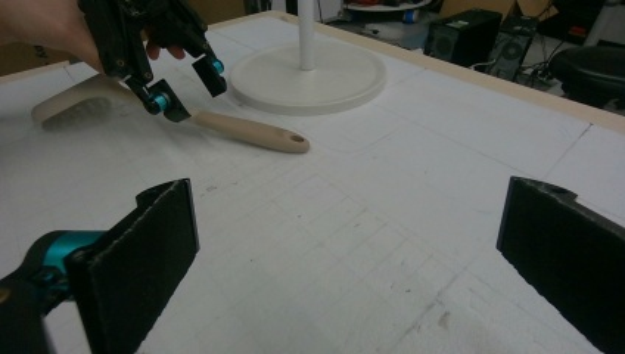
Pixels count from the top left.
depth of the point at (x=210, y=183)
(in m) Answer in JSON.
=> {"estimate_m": 0.277}
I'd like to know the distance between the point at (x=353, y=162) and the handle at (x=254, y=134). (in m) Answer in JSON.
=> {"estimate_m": 0.098}
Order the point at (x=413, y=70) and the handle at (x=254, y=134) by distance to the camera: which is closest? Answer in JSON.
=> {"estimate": "handle at (x=254, y=134)"}
